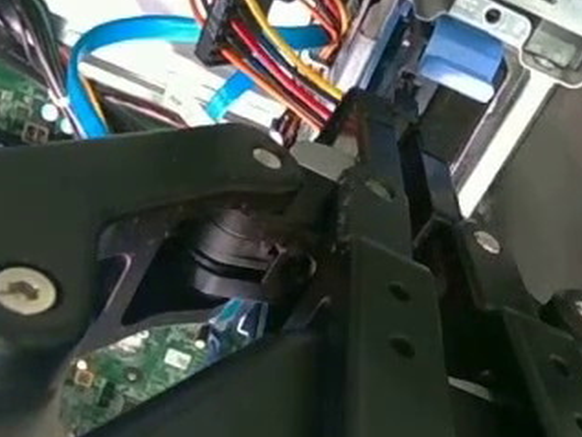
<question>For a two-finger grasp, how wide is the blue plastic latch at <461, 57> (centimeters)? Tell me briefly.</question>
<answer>I'd estimate 1.6 centimetres.</answer>
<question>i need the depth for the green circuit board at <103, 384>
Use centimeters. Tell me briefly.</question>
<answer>41.0 centimetres.</answer>
